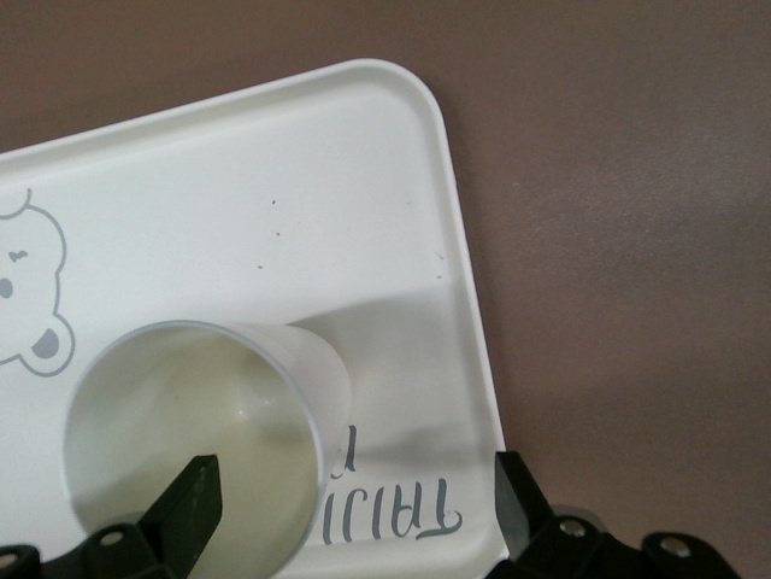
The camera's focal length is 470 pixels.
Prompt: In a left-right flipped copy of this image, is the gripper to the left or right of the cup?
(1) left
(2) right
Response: (1)

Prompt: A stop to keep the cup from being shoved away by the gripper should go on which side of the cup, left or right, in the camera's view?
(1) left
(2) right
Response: (1)

